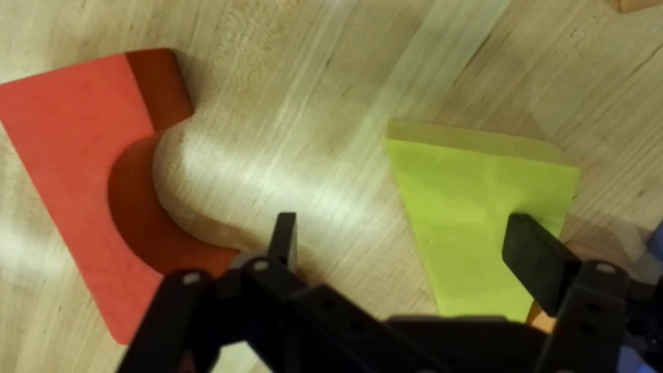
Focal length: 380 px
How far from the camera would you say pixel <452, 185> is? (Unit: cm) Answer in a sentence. From the lens, pixel <452, 185> is about 15.5 centimetres away.
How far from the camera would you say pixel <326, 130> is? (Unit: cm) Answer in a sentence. From the lens, pixel <326, 130> is about 19.5 centimetres away.
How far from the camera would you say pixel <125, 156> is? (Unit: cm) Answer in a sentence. From the lens, pixel <125, 156> is about 18.3 centimetres away.
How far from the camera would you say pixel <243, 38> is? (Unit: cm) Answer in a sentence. From the lens, pixel <243, 38> is about 18.3 centimetres away.
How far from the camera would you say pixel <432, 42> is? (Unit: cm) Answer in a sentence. From the lens, pixel <432, 42> is about 17.1 centimetres away.
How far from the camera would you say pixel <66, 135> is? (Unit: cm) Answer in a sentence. From the lens, pixel <66, 135> is about 17.5 centimetres away.
